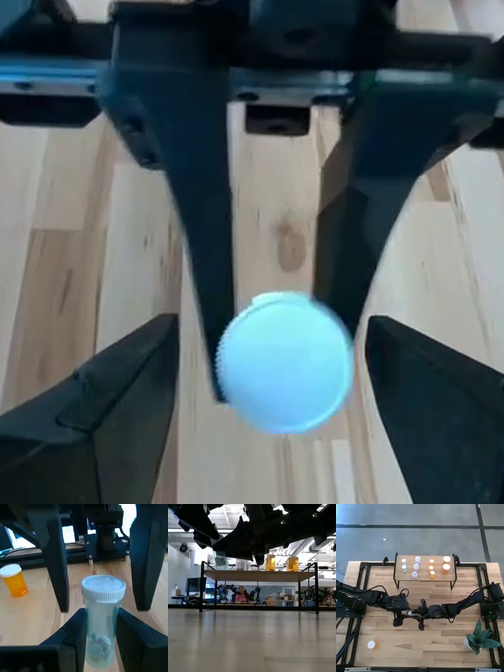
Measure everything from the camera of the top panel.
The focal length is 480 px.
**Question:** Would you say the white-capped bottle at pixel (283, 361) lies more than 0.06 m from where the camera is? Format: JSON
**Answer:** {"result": true}

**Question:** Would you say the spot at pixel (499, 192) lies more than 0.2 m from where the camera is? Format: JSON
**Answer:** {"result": true}

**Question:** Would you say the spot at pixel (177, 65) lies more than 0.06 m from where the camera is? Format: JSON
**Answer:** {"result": true}

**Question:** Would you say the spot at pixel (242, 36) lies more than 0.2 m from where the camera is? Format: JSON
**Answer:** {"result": false}

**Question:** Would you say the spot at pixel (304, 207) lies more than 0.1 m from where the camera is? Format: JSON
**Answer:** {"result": true}

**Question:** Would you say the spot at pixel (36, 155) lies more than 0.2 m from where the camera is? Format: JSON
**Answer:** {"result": true}

